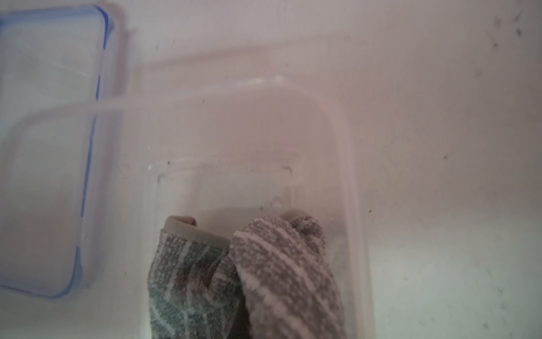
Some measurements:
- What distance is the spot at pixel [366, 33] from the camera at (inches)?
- 5.7 in
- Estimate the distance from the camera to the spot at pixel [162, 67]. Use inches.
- 6.4 in
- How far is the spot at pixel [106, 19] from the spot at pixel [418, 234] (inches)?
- 12.0 in
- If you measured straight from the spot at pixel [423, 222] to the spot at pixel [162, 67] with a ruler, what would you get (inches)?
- 9.1 in
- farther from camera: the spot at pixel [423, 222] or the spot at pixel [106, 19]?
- the spot at pixel [106, 19]
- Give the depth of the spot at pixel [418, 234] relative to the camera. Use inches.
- 5.1 in
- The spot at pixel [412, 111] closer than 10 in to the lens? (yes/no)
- yes
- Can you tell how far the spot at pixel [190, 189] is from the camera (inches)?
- 6.0 in
